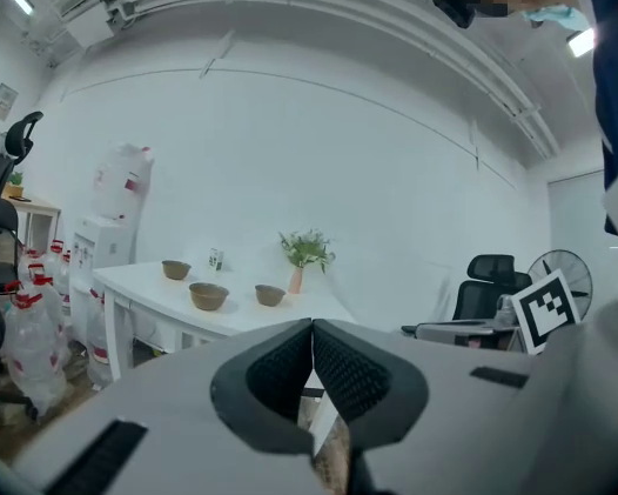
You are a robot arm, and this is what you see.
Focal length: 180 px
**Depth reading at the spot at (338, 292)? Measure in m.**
The camera's distance to the spot at (338, 292) comes out to 1.047 m.

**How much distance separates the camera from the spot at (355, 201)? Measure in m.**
The spot at (355, 201) is at a depth of 1.049 m.

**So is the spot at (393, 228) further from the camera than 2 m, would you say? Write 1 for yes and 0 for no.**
0

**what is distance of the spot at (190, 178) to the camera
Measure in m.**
Relative to the camera, the spot at (190, 178) sits at a depth of 0.934 m.

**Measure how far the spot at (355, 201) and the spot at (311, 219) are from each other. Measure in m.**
The distance from the spot at (355, 201) to the spot at (311, 219) is 0.297 m.

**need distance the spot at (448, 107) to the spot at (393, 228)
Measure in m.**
The vector from the spot at (448, 107) to the spot at (393, 228) has a length of 1.496 m.

